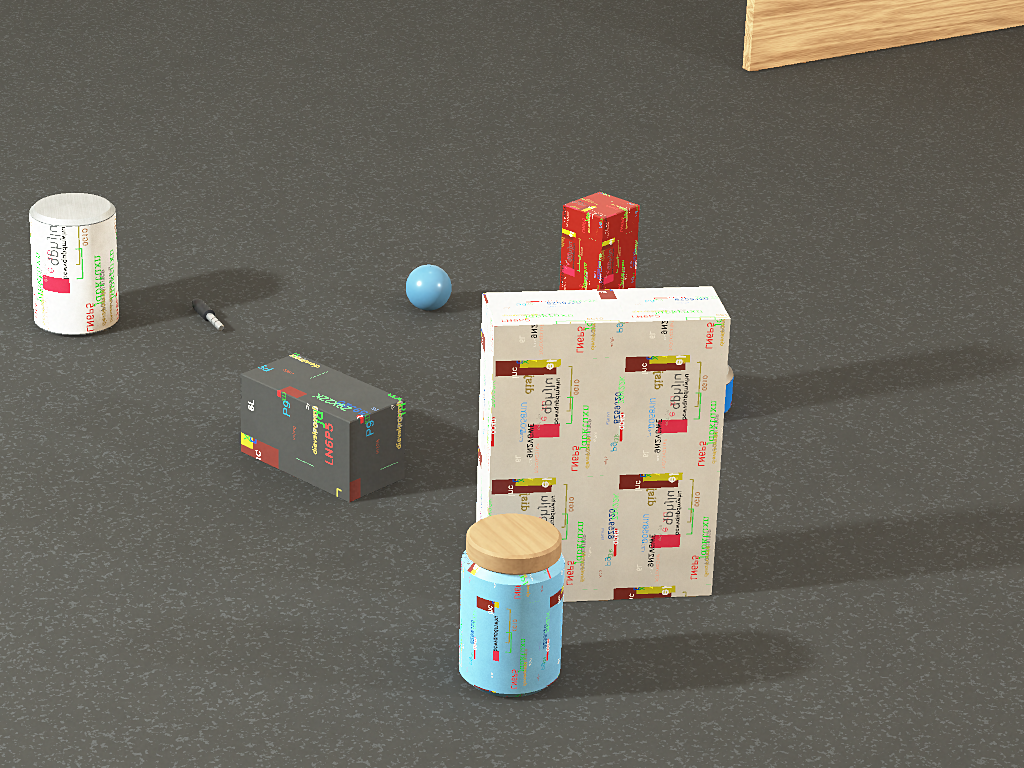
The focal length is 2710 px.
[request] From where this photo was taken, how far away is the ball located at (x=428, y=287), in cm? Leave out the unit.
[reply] 242
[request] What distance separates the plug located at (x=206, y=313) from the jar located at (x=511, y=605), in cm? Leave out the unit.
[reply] 69
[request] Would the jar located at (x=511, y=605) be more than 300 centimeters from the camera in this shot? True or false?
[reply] False
